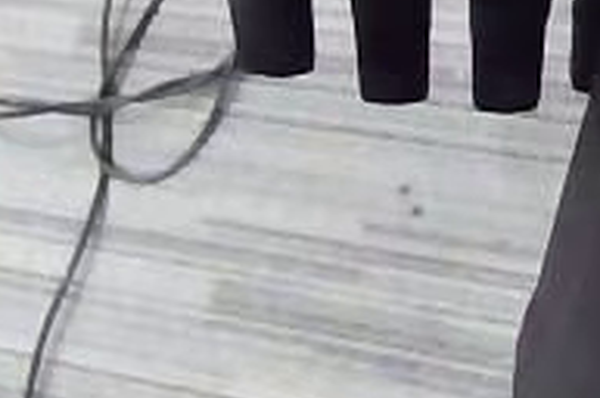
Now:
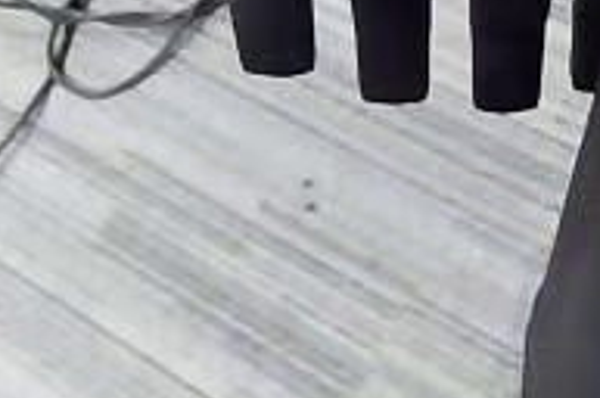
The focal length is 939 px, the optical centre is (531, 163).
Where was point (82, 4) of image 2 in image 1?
[112, 92]
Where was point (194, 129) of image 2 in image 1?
[268, 175]
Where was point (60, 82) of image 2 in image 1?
[114, 175]
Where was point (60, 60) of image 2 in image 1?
[107, 153]
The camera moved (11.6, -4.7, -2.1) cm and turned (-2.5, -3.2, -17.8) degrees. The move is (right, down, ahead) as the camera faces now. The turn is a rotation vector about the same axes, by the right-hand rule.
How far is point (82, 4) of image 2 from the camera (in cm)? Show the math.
Same point in image 1: (112, 92)
Lens distortion: small
With the camera's turn undone = (112, 92) rotated by (2.5, 3.2, 17.8) degrees = (217, -62)
Parallax in x = 217 - 82 = 135 px
Pixels from centre = 217 - 531 = -314 px
Depth = (focal length * move right - pixels from centre * move ahead) / parallax = (939 * 11.6 - (-314) * (-2.1)) / 135 = (10892.4 - 659.4) / 135 = 10233 / 135 = 75.8 cm
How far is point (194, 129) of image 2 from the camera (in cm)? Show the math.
Same point in image 1: (268, 175)
Lens distortion: small
With the camera's turn undone = (268, 175) rotated by (2.5, 3.2, 17.8) degrees = (337, 63)
Parallax in x = 337 - 194 = 143 px
Pixels from centre = 337 - 531 = -194 px
Depth = (focal length * move right - pixels from centre * move ahead) / parallax = (939 * 11.6 - (-194) * (-2.1)) / 143 = (10892.4 - 407.4) / 143 = 10485 / 143 = 73.3 cm
